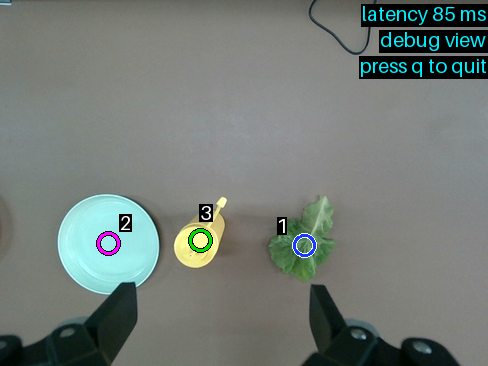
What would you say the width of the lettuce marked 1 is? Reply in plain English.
Roughly 0.105 m.
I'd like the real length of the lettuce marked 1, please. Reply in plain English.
Estimated 0.161 m.
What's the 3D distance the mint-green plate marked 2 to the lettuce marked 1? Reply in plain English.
About 0.390 m.
